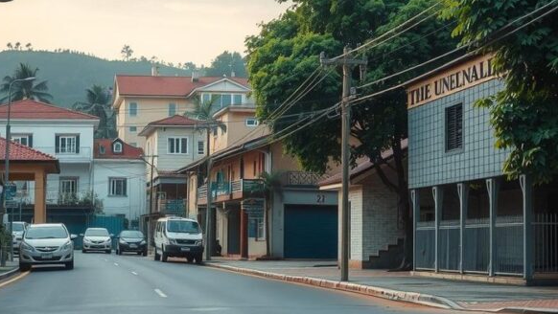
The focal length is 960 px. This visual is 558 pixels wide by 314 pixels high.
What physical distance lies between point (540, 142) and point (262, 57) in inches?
669

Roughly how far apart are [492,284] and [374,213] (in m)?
12.6

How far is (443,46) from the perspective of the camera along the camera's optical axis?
109 ft

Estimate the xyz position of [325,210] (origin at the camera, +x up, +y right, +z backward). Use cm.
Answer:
(-274, 240, -4945)

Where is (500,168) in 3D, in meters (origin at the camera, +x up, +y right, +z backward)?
(-0.28, 5.63, -24.36)

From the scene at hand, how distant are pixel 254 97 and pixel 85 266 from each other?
9323mm

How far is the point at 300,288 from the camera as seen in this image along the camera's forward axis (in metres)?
24.8

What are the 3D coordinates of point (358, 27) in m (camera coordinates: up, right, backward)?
(4.61, 2.80, -33.99)

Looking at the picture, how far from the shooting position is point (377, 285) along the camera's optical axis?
24.1 m

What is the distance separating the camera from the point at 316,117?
33922mm

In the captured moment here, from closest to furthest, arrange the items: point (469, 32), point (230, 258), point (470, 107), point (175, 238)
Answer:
1. point (469, 32)
2. point (470, 107)
3. point (175, 238)
4. point (230, 258)

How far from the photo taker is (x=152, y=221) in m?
76.8

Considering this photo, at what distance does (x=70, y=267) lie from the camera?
114ft

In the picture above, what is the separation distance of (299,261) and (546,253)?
22362 millimetres

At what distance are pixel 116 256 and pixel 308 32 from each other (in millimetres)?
24944

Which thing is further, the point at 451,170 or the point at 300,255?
the point at 300,255

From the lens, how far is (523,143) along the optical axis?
20.9m

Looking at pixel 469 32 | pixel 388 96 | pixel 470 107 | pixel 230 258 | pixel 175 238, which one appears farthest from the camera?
pixel 230 258

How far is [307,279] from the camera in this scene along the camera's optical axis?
2841 cm

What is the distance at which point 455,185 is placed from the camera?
28558 mm

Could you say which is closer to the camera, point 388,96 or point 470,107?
point 470,107

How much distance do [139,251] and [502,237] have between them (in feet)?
120

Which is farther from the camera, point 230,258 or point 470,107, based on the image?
point 230,258
